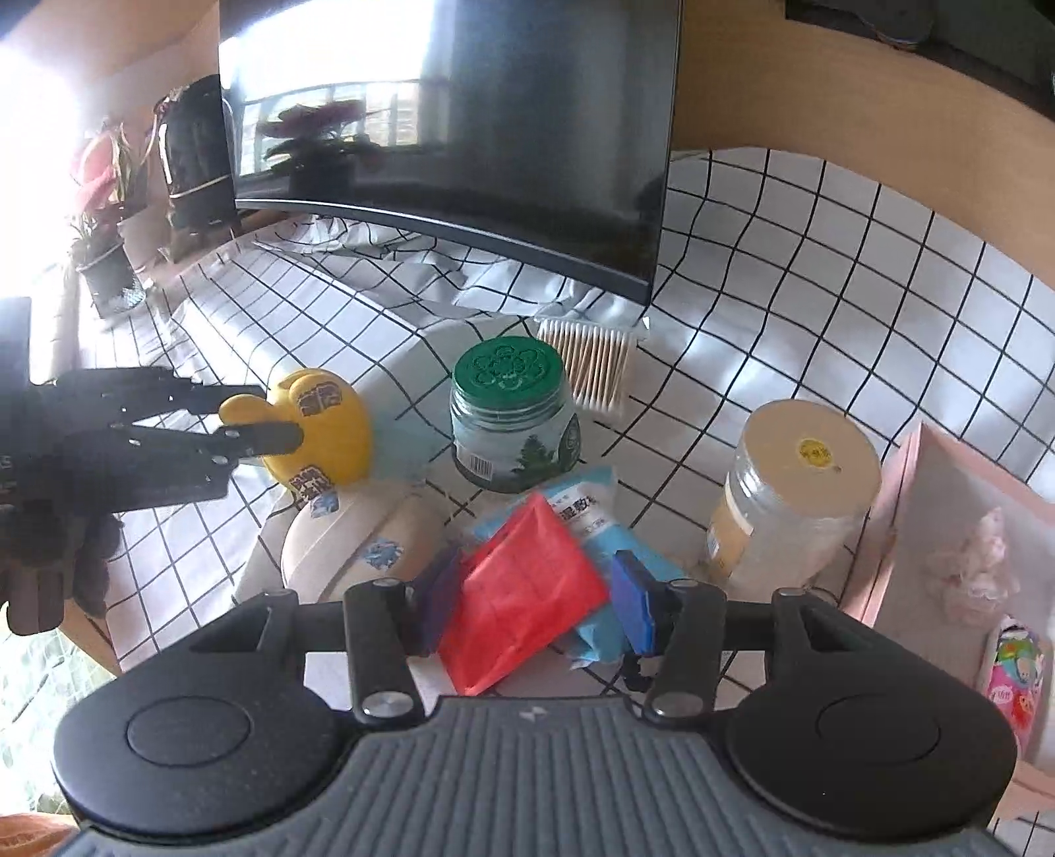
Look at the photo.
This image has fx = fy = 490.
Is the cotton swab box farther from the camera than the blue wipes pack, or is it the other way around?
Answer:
The cotton swab box.
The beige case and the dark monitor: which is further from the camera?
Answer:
The dark monitor.
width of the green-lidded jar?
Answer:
7.4 centimetres.
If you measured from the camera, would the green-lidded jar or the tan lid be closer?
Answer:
The tan lid.
